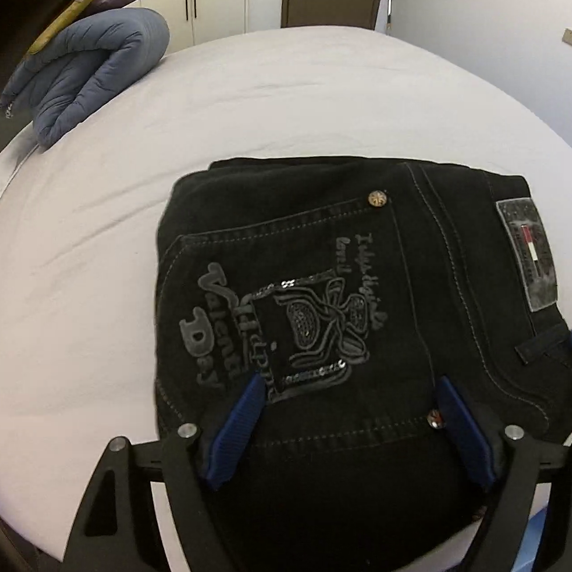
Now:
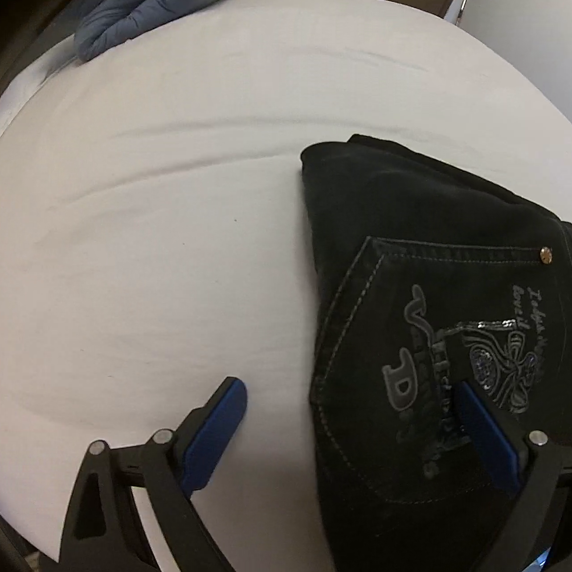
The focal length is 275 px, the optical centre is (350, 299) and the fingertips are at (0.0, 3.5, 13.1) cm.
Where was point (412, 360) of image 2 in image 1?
[206, 317]
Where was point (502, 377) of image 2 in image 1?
[323, 326]
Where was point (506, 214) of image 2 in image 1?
[325, 177]
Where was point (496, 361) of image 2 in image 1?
[314, 311]
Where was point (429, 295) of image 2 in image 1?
[232, 268]
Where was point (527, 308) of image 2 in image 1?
[352, 254]
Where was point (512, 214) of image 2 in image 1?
[333, 175]
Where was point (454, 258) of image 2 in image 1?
[259, 233]
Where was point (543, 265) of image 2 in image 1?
[376, 209]
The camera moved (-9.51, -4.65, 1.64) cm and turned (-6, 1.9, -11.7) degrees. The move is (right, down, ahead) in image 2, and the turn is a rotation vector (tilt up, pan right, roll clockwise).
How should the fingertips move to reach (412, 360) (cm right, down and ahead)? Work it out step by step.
Match in image 1: (206, 317)
Lens distortion: noticeable, but triangulation still works here
Corrected for the turn = (206, 317) rotated by (6, -1.9, 11.7) degrees = (196, 257)
Shift in x = 196 − 412 = -216 px
Pixels from centre = 196 − 350 = -154 px
Depth = (focal length × move right − pixels from centre × move ahead) ÷ shift = (275 × (-9.51) − (-154) × 1.64) ÷ (-216) = (-2615.25 − (-252.56)) ÷ (-216) = -2362.69 ÷ (-216) = 10.9 cm
Right of the camera = (x − centre x) × depth ÷ focal length = (412 − 350) × 10.9 ÷ 275 = 2.5 cm
Down from the camera = (y − centre y) × depth ÷ focal length = (360 − 299) × 10.9 ÷ 275 = 2.4 cm
From the fingertips = (right, down, depth) − fingertips = (2.5, 2.4, 10.9) − (0.0, 3.5, 13.1) = (2.5, -1.1, -2.2) cm
Would the fingertips close on that exact spot? maybe
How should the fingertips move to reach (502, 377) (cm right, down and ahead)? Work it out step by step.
Match in image 1: (323, 326)
Lens distortion: too large to triangulate
Estimated depth ≈ 11.8 cm
Right of the camera ≈ 7.6 cm
Down from the camera ≈ 3.9 cm
From the fingertips = (right, down, depth) − fingertips = (7.6, 3.9, 11.8) − (0.0, 3.5, 13.1) = (7.6, 0.4, -1.3) cm
Would the fingertips close on that exact spot? no
